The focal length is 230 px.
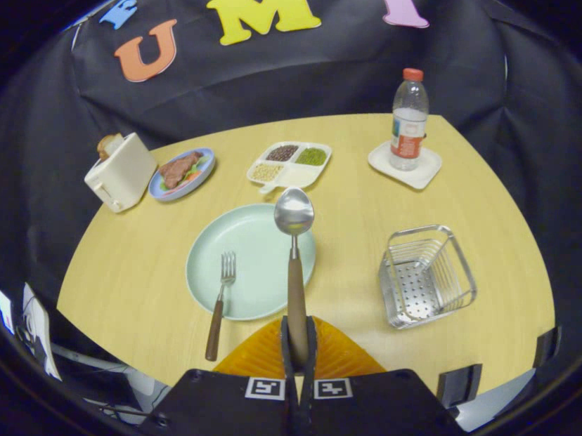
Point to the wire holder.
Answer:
(427, 275)

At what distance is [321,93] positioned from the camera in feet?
2.148

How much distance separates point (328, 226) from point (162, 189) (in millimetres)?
436

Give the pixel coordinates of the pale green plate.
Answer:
[244,243]

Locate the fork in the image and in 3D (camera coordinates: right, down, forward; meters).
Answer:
[221,298], at (-0.094, 0.122, 0.274)

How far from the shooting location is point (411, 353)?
195 millimetres

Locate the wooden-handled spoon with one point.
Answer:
(294, 257)

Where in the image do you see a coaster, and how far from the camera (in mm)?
(419, 175), 380 mm

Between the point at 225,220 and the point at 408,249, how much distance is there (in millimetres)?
292

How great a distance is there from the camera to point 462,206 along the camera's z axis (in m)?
0.317

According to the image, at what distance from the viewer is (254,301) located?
11.44 inches

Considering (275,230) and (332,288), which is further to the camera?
(275,230)

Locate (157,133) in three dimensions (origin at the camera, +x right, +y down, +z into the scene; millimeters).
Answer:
(-586, -418, 786)

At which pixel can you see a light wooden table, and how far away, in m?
(484, 194), 0.315 m

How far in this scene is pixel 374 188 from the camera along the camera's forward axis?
1.288ft

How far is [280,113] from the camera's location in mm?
729

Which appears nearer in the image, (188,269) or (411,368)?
(411,368)

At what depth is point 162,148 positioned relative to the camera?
76.8cm

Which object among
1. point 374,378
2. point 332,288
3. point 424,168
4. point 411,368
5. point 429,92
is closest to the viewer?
point 374,378

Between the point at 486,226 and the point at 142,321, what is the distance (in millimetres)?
619

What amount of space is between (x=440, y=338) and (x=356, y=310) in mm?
125

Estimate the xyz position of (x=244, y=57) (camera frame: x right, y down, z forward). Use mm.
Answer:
(-167, -612, 551)

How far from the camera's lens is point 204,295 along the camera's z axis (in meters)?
0.299
